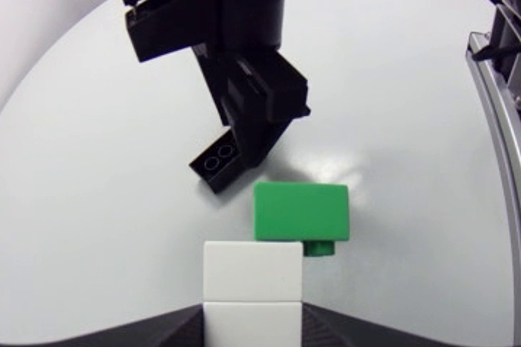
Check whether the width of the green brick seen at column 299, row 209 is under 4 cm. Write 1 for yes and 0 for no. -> 1
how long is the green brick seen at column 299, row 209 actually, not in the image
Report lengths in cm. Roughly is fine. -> Approximately 3 cm.
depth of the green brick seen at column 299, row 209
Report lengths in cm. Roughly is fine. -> Approximately 11 cm.
